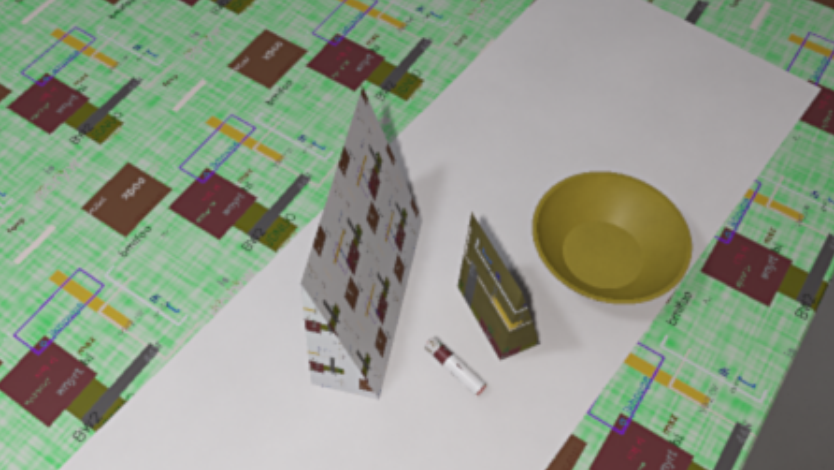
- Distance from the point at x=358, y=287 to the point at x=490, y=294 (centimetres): 8
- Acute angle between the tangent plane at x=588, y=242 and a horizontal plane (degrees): 0
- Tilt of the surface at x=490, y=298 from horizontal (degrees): 90
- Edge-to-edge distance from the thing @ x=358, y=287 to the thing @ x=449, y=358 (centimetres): 2
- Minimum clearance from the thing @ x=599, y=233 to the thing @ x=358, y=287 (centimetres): 8
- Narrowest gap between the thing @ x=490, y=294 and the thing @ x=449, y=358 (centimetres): 2
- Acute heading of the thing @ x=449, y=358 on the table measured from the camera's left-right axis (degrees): 45
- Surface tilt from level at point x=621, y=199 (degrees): 48
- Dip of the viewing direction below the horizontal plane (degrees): 57
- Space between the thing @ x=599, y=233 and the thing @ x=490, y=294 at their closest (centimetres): 3
